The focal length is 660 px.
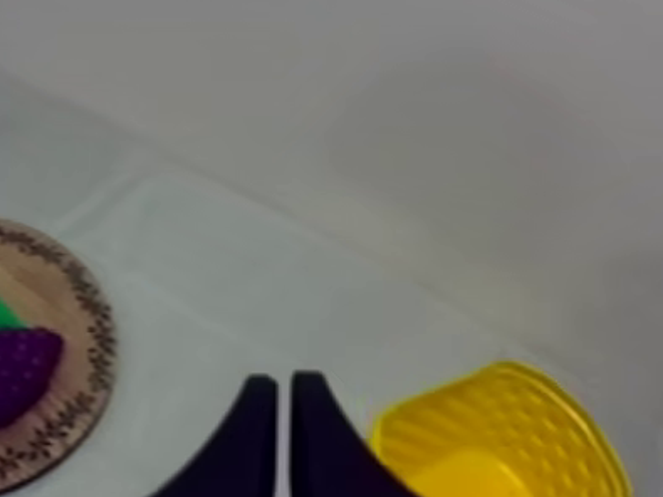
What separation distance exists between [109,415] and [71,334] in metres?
0.081

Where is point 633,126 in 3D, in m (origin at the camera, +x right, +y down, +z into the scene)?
(0.285, -0.116, 0.562)

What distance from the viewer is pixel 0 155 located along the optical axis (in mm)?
658

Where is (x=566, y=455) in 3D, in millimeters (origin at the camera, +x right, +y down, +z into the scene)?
(203, 176, 515)

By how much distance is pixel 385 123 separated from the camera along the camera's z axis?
650 millimetres

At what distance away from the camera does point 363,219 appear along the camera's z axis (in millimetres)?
707

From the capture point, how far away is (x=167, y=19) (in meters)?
0.676

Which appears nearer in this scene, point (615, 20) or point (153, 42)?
point (615, 20)

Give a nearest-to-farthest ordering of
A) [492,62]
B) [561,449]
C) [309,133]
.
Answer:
1. [561,449]
2. [492,62]
3. [309,133]

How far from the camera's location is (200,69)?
2.267 feet

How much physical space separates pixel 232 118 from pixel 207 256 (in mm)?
164

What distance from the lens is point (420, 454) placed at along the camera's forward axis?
0.515m

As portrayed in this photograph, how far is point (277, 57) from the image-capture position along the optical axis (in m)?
0.655

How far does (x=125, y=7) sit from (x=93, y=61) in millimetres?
85

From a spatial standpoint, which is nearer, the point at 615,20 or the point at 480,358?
the point at 615,20

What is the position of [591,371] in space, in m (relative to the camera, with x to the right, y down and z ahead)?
(0.295, 0.137, 0.688)

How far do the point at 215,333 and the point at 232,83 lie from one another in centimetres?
27.8

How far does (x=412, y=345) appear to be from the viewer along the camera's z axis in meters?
0.643

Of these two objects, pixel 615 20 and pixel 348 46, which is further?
pixel 348 46

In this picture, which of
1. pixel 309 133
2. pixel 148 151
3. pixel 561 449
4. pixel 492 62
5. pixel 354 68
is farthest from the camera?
pixel 148 151

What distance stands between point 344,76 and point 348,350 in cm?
27.0

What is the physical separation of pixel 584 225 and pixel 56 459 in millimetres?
527

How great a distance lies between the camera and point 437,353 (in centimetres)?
64.6
